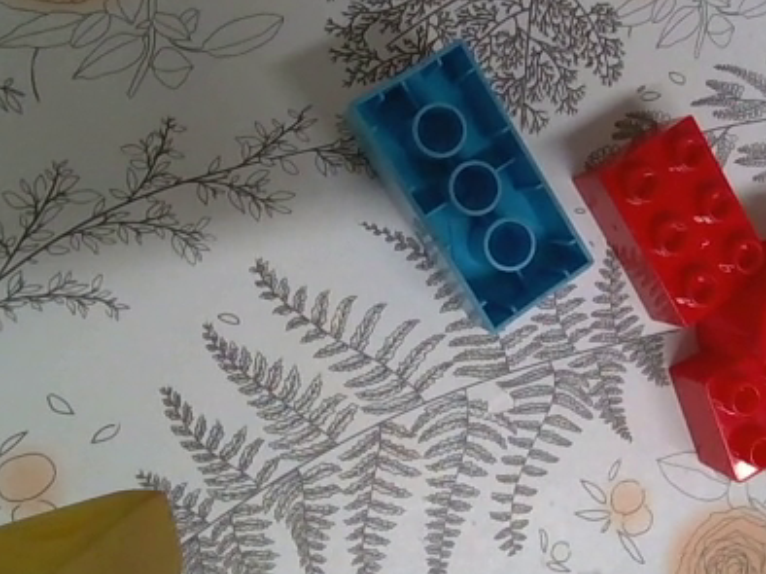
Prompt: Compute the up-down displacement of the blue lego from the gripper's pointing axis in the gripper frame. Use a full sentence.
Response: In the tool frame, the up-or-down offset from the tool line to the blue lego is 1.5 cm up.

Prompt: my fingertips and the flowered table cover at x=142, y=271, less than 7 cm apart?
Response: no

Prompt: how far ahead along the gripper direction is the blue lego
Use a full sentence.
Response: Counting only the direction the gripper points, the blue lego is ahead of the jaw tips by 10.6 cm.

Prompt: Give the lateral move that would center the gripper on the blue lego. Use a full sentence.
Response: The off-center distance of the blue lego from the gripper centerline is 1.5 cm left.

